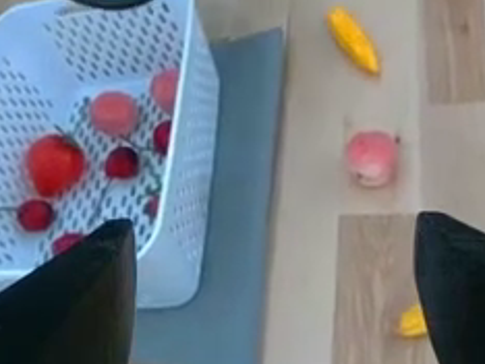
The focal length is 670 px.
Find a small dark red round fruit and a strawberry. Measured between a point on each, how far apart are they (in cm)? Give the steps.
Small dark red round fruit: pixel (34, 214), depth: about 43.9 cm
Strawberry: pixel (52, 160), depth: about 44.3 cm
Gap in the image plane: about 3.7 cm
Depth gap = 44.3 - 43.9 = 0.4 cm
Straight-line distance = sqrt(gap in the image plane^2 + depth gap^2) = sqrt(3.7^2 + 0.4^2) = 3.7 cm
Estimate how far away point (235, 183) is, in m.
0.422
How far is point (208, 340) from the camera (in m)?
0.372
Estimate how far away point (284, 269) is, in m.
0.386
